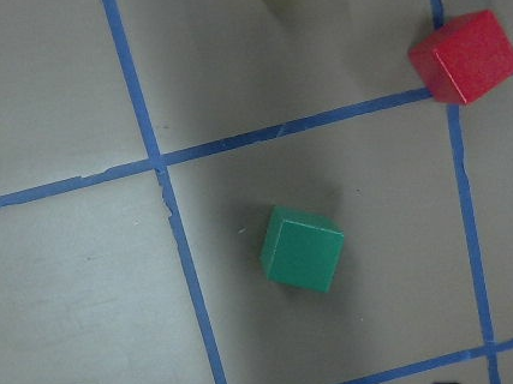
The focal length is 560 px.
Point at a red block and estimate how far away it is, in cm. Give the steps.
Location: (469, 55)
Endpoints: (444, 26), (487, 90)
Size in pixels = sqrt((487 - 444)**2 + (90 - 26)**2) = 77 px
Actual size ~ 5.7 cm
Depth = focal length * actual size / size in pixels = 560 * 5.7 / 77 = 41.5 cm
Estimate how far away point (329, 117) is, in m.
0.45
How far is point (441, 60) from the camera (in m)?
0.39
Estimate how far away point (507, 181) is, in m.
0.46
